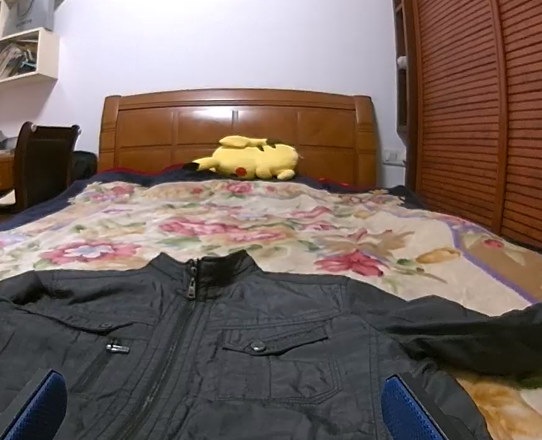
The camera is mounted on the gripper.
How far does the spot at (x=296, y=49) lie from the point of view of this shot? 1960 mm.
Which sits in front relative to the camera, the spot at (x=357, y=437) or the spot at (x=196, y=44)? The spot at (x=357, y=437).
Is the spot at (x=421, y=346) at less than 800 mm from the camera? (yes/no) Yes.
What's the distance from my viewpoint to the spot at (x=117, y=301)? 458 mm.
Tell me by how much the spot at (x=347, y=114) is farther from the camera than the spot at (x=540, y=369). 1646 mm.
